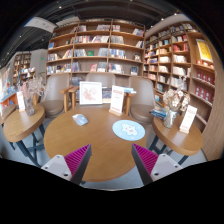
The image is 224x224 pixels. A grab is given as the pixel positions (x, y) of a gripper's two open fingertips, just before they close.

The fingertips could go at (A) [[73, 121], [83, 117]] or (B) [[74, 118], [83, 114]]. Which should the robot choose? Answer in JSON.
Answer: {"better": "A", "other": "finger_hits_object"}

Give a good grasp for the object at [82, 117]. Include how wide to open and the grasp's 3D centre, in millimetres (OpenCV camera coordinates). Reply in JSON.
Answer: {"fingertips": [[76, 124], [87, 119]], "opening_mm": 89, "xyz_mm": [-189, 62, 525]}

